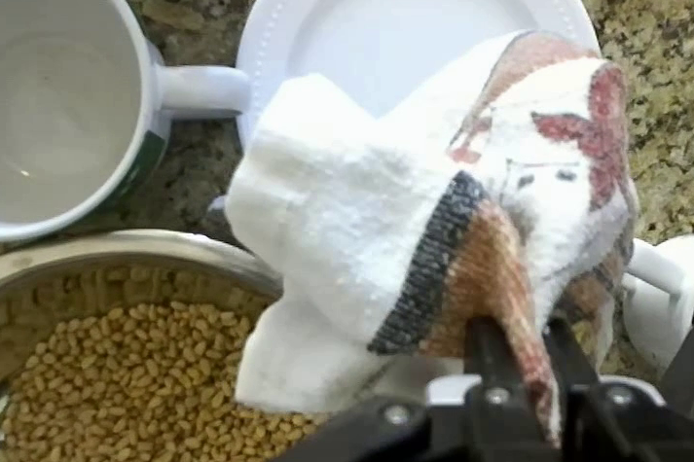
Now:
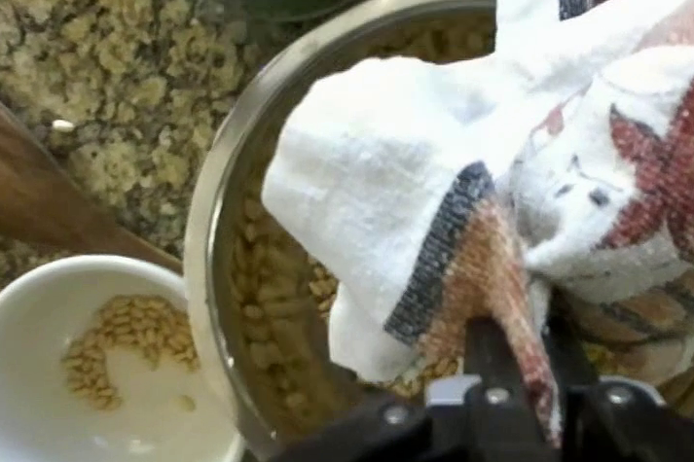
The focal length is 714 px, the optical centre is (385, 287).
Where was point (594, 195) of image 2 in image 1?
moved
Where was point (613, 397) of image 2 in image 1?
on the gripper
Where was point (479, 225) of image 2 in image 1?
moved
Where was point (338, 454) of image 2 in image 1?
on the gripper
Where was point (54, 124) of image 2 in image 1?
out of view
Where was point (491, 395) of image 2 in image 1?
on the gripper
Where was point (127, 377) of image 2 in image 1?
out of view
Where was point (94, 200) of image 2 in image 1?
out of view
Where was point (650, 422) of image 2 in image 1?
on the gripper
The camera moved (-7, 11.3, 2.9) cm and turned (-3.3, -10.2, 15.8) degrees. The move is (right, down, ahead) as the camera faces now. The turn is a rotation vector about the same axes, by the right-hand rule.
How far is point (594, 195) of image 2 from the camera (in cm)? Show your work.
Same point in image 1: it moved, so can't triangulate
Depth ≈ 14.2 cm
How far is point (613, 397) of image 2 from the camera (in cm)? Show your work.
Same point in image 1: it moves with the camera, so can't triangulate
Depth ≈ 12.6 cm
